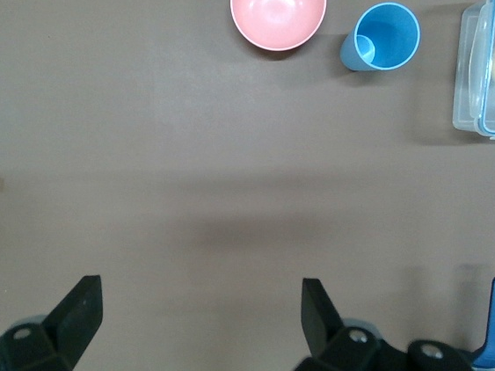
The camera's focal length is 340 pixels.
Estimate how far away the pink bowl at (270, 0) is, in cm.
48.3
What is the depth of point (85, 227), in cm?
57.7
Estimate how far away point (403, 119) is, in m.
0.543
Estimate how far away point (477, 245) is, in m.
0.564
